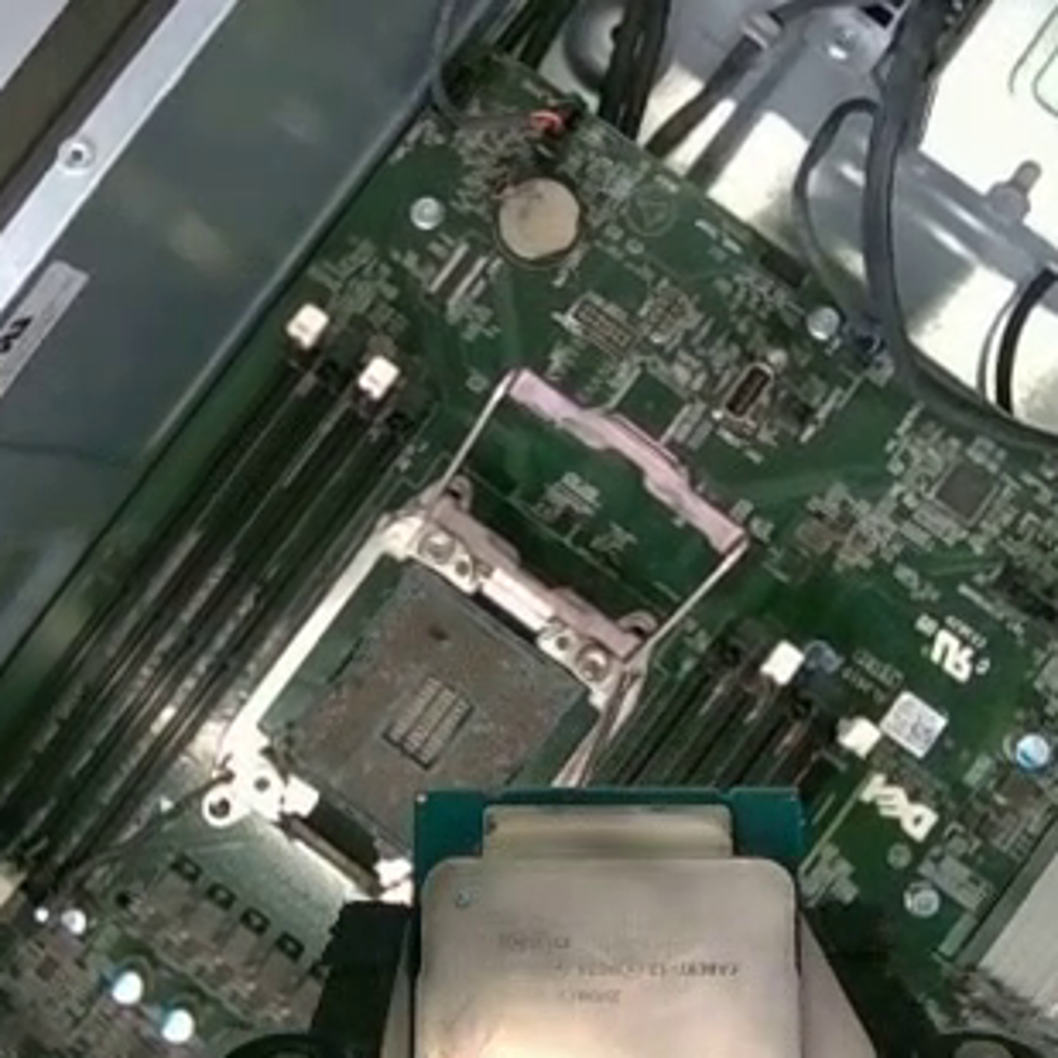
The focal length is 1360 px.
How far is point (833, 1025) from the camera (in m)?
0.134
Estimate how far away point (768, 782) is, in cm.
32.2
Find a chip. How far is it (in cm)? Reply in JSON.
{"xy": [443, 700], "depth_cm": 32.6}
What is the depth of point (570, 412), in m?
0.328
